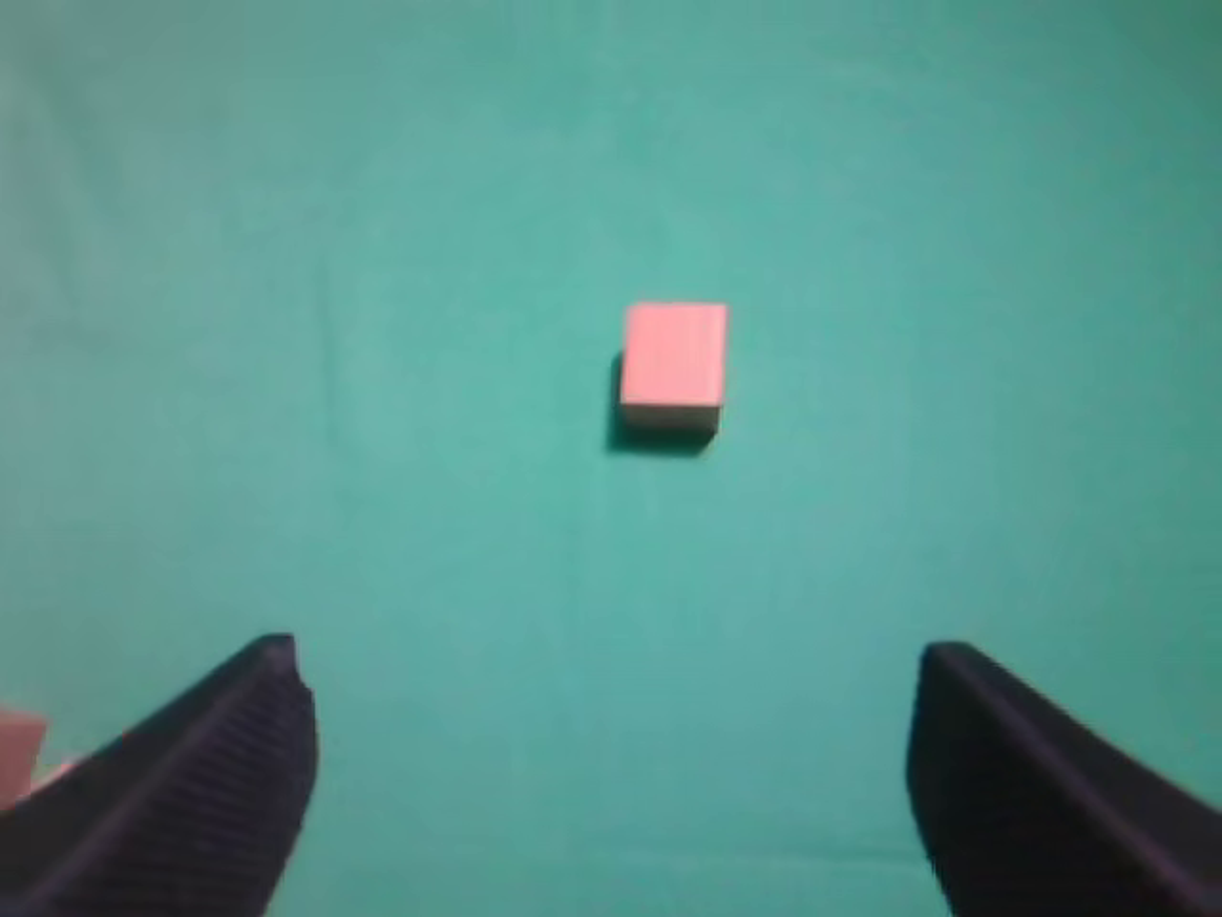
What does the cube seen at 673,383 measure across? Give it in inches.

1.2

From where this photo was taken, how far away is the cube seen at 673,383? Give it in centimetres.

27.9

